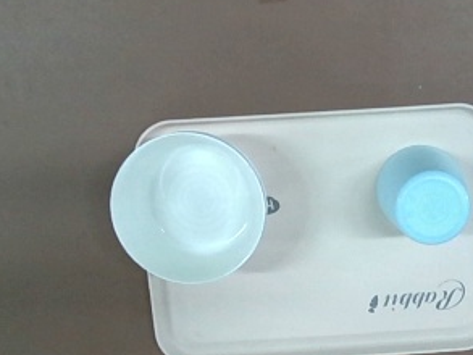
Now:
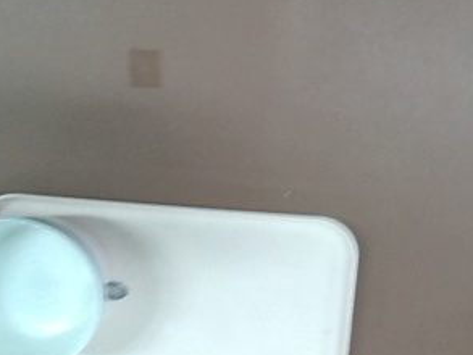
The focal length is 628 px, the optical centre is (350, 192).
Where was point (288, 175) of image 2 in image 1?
[419, 67]
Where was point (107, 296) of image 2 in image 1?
[266, 205]
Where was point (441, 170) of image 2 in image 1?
out of view
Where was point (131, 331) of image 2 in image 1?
[289, 242]
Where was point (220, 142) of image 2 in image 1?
[350, 45]
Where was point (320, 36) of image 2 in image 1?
out of view
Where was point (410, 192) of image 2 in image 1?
out of view
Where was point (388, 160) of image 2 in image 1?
out of view
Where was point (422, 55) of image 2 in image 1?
out of view
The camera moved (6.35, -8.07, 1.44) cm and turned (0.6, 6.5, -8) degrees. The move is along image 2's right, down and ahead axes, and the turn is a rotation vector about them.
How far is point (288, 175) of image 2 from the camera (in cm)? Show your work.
Same point in image 1: (419, 67)
Lens distortion: small
With the camera's turn undone = (419, 67) rotated by (-0.6, -6.5, 8) degrees = (364, 80)
Shift in y = 80 - 175 = -95 px
Pixels from centre = 80 - 192 = -112 px
Depth = (focal length * move down - pixels from centre * move ahead) / shift = (628 * (-8.07) - (-112) * 1.44) / (-95) = (-5067.96 - (-161.28)) / (-95) = -4906.68 / (-95) = 51.6 cm
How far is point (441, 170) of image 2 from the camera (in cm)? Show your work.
Same point in image 1: out of view, so can't triangulate
Depth by eye: about 53.2 cm
